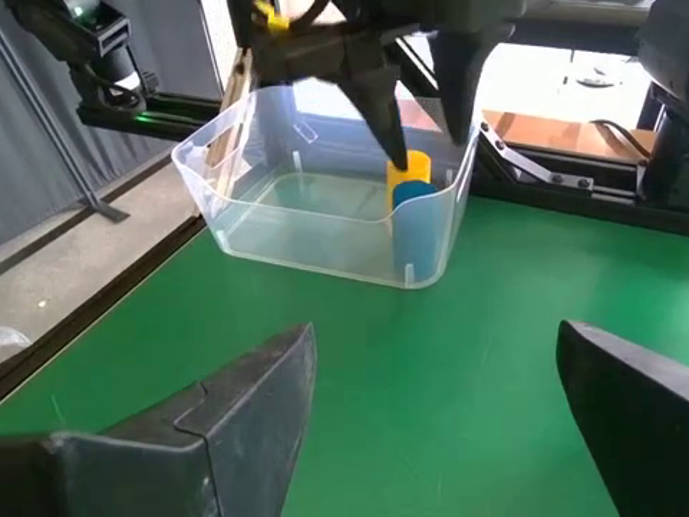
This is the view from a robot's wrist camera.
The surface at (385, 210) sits 38.6 cm from the camera.
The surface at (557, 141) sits 45.4 cm from the camera.
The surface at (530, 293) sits 30.3 cm from the camera.
